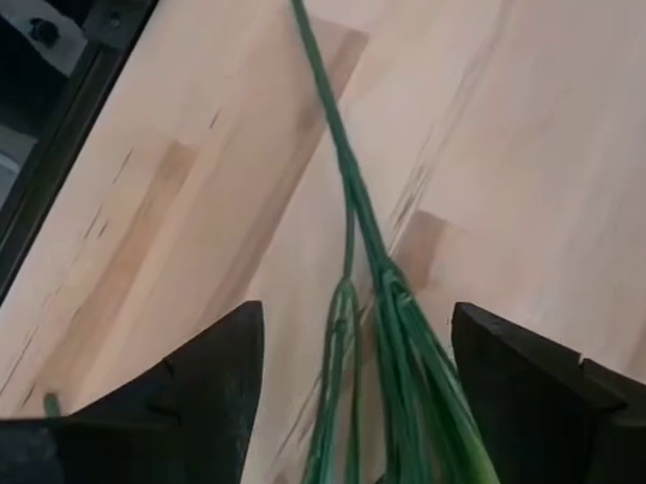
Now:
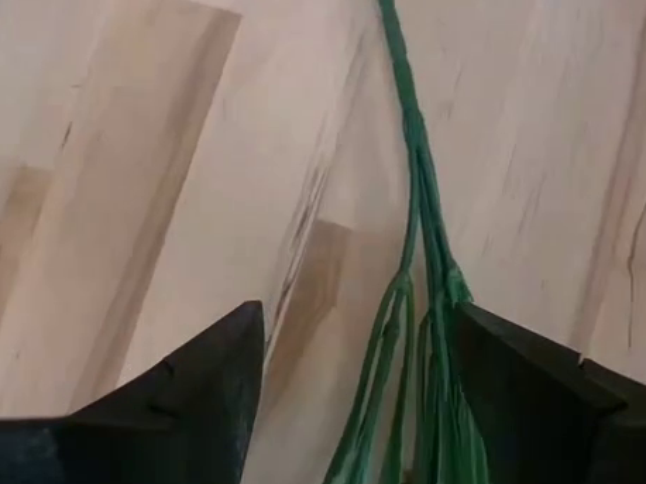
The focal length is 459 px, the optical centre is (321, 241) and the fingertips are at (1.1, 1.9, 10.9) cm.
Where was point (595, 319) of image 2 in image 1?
out of view
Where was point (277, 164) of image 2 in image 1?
[385, 162]
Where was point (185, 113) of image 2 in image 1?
[312, 114]
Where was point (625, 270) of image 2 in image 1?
out of view
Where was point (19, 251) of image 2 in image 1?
[163, 209]
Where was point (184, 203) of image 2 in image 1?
[299, 195]
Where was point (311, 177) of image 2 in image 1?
[416, 172]
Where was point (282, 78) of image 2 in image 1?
[399, 90]
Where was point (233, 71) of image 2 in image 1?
[357, 82]
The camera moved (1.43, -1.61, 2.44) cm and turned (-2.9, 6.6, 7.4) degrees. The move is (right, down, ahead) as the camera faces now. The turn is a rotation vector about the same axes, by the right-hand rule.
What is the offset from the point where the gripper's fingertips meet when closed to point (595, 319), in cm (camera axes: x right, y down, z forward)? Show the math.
In image 1: out of view, so can't triangulate
Depth by eye ≈ 13.1 cm
Right of the camera = (x - centre x) · depth / focal length = (595 - 321) · 13.1 / 459 = 7.8 cm
Down from the camera = (y - centre y) · depth / focal length = (319 - 241) · 13.1 / 459 = 2.2 cm
Offset = (right, down, depth) - fingertips = (7.8, 2.2, 13.1) - (1.1, 1.9, 10.9) = (6.7, 0.3, 2.2) cm
If I closed now, would that point be between the fingertips? no
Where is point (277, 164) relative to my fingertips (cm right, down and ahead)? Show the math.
In image 1: (385, 162)
Lens distortion: small
Without the rotation = (385, 162) rotated by (2.9, -6.6, -7.4) degrees = (320, 134)
Disparity in x = 320 - 277 = 43 px
Pixels from centre = 320 - 321 = -1 px
Depth = (focal length · move right - pixels from centre · move ahead) / disparity = (459 · 1.43 - (-1) · 2.44) / 43 = (656.37 - (-2.44)) / 43 = 658.81 / 43 = 15.3 cm
Right of the camera = (x - centre x) · depth / focal length = (277 - 321) · 15.3 / 459 = -1.5 cm
Down from the camera = (y - centre y) · depth / focal length = (164 - 241) · 15.3 / 459 = -2.6 cm
Offset = (right, down, depth) - fingertips = (-1.5, -2.6, 15.3) - (1.1, 1.9, 10.9) = (-2.6, -4.5, 4.4) cm
If I closed now, would that point be between the fingertips? no
